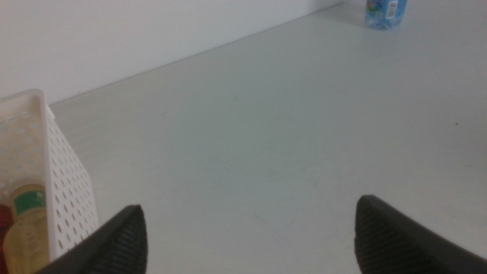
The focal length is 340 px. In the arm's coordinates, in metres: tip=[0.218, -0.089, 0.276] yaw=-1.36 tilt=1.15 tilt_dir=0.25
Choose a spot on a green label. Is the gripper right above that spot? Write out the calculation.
Green label: at (30, 201)
Where the gripper would land: below the image
Gap right in the image ≈ -0.266 m
Gap up in the image ≈ 0.163 m
Image right, in the arm's axes = (cos(yaw), sin(yaw)) = (cos(-1.36), sin(-1.36)) = (0.209, -0.978)
Image up, in the arm's axes = (-sin(yaw), cos(yaw)) = (0.978, 0.209)
Move = gap right × image right + gap up × image up = -0.266 × (0.209, -0.978) + 0.163 × (0.978, 0.209) = (0.104, 0.294) m
Goal = tip + move = (0.218, -0.089) + (0.104, 0.294) = (0.322, 0.205) m
Length of the move = √(0.104² + 0.294²) = 0.312 m
Lined up (within 0.02 m)? 0.312 ≥ 0.02, so no
